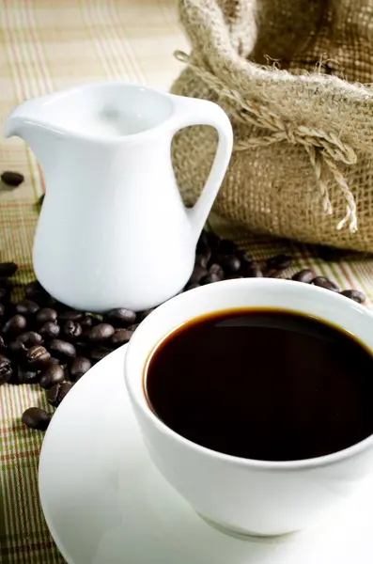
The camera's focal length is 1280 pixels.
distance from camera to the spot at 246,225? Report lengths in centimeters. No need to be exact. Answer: Around 63 centimeters
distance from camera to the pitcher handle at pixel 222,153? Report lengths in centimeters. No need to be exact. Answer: Around 57 centimeters
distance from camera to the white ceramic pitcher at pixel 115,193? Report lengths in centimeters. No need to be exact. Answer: Around 55 centimeters
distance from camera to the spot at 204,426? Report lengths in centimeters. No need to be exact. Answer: Around 42 centimeters
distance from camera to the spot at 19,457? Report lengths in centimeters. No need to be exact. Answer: Around 50 centimeters
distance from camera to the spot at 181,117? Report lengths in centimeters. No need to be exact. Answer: Around 54 centimeters
